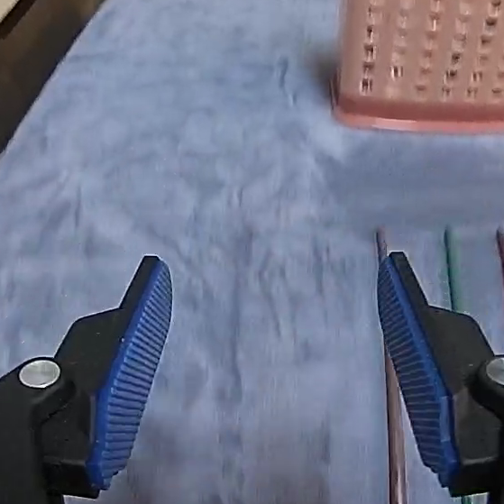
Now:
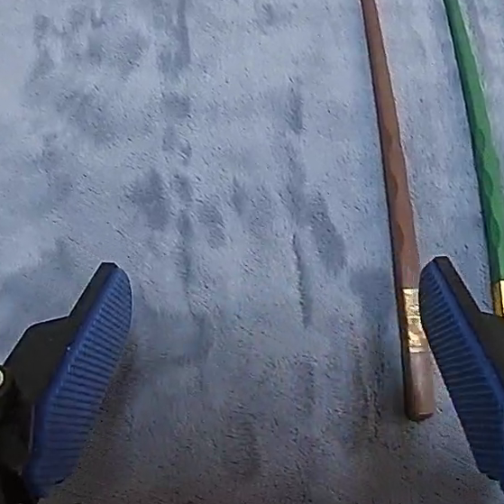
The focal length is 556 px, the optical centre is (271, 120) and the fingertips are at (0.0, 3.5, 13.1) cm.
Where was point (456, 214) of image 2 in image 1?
out of view
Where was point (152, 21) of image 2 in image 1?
[210, 354]
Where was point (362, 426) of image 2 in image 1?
out of view
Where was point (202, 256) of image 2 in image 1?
out of view
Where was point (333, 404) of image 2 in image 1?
out of view
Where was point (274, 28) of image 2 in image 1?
[310, 365]
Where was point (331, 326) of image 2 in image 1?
out of view
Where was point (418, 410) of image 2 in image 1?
out of view
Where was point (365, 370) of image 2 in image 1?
out of view
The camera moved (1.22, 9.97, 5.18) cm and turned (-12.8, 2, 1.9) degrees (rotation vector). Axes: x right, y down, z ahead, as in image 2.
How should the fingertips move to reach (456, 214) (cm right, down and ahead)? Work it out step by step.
Match in image 1: out of view, so can't triangulate
Depth ~ 17.7 cm
Right of the camera ~ 6.2 cm
Down from the camera ~ 3.1 cm
Offset = (right, down, depth) - fingertips = (6.2, 3.1, 17.7) - (0.0, 3.5, 13.1) = (6.2, -0.4, 4.6) cm
Would closing now pinch that exact spot? no
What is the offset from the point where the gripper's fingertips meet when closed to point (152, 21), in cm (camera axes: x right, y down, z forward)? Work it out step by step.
Match in image 1: (210, 354)
Lens distortion: too large to triangulate
Depth ~ 22.8 cm
Right of the camera ~ -5.0 cm
Down from the camera ~ -4.2 cm
Offset = (right, down, depth) - fingertips = (-5.0, -4.2, 22.8) - (0.0, 3.5, 13.1) = (-5.0, -7.7, 9.7) cm
Would closing now pinch that exact spot? no
